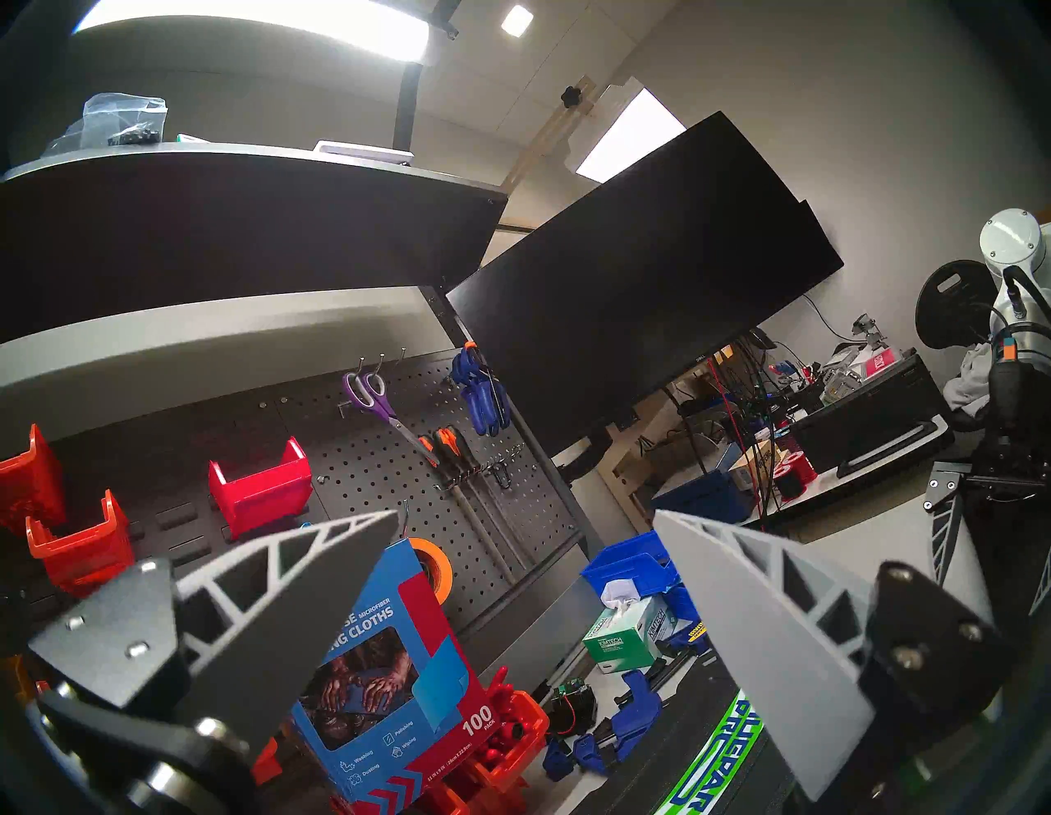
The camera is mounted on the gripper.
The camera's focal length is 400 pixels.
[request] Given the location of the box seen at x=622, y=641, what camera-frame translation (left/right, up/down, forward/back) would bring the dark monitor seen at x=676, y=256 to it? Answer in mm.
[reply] Left 92 mm, down 647 mm and back 10 mm.
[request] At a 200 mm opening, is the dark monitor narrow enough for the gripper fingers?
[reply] No.
